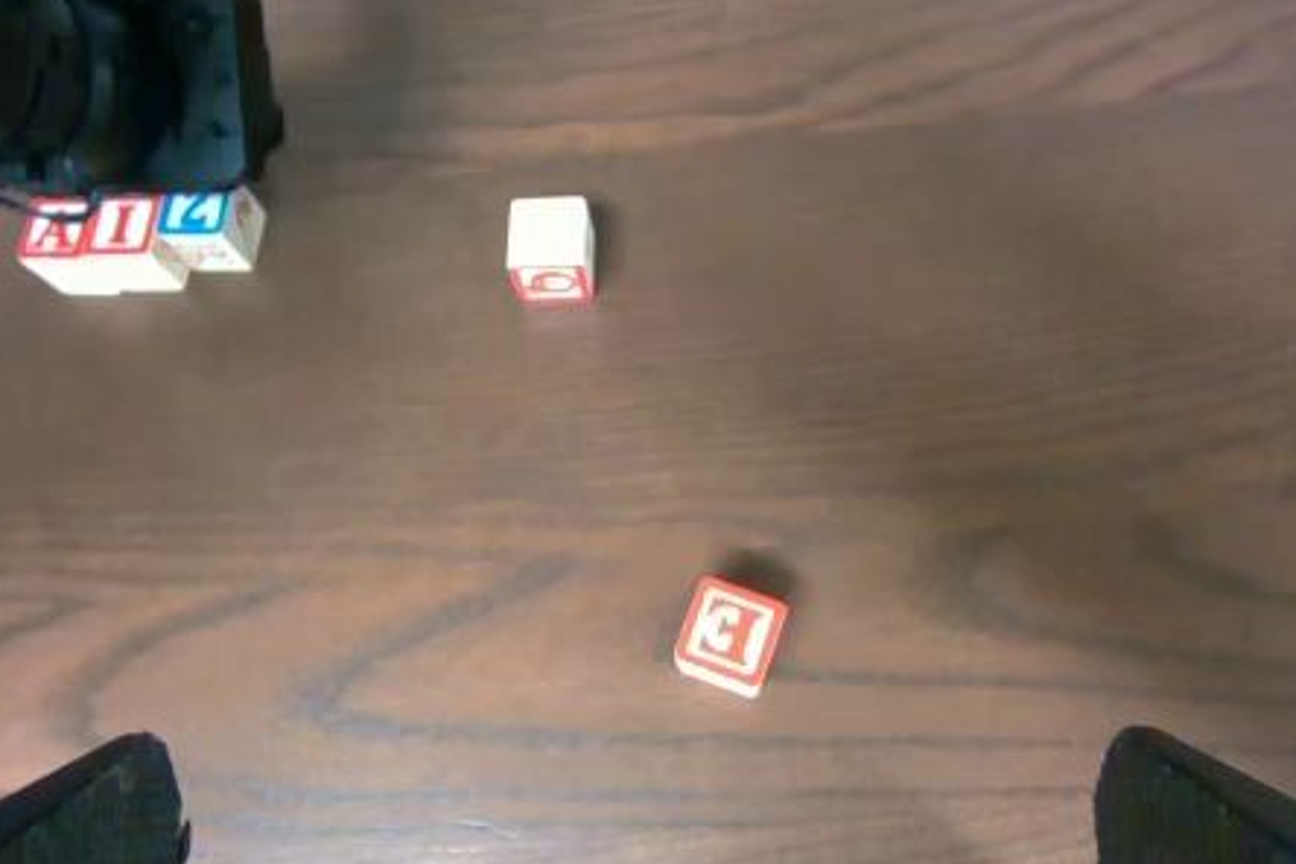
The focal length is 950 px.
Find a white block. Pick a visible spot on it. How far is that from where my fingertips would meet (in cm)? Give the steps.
Where the fingertips would meet: pixel (622, 808), depth ≈ 9.5 cm
White block: pixel (208, 220), depth ≈ 38.3 cm
Forward = object depth − fingertip depth = 38.3 − 9.5 = 28.8 cm
Right of the fingertips ≈ -16.9 cm
Down from the fingertips ≈ -13.2 cm
Distance = √(forward² + right² + down²) = √(28.8² + (-16.9)² + (-13.2)²) = 35.9 cm
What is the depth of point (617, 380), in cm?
37.9
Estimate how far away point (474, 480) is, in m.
0.37
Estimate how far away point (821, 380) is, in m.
0.37
